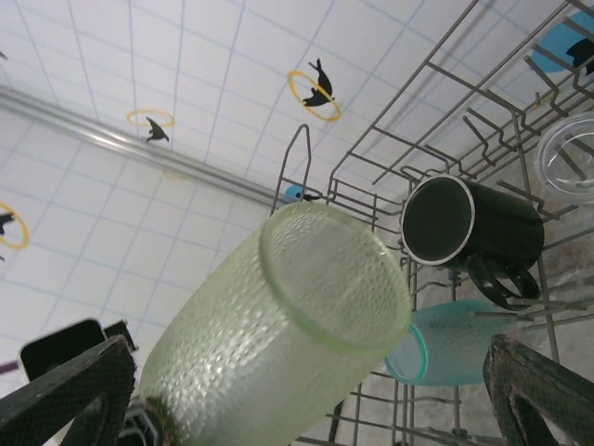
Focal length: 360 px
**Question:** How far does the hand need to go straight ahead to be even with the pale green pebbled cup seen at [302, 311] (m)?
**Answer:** That'd be 0.013 metres.

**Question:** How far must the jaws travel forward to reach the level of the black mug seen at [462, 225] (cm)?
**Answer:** Still 18.9 centimetres.

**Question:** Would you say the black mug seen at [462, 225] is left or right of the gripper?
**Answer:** Should be right.

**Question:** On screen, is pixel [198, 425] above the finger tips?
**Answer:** No.

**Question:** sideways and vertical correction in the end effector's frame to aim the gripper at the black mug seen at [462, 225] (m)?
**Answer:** Move 0.124 metres to the right and 0.054 metres down.

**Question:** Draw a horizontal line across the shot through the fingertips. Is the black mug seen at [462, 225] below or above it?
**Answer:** The black mug seen at [462, 225] appears above the fingertips in the shot.

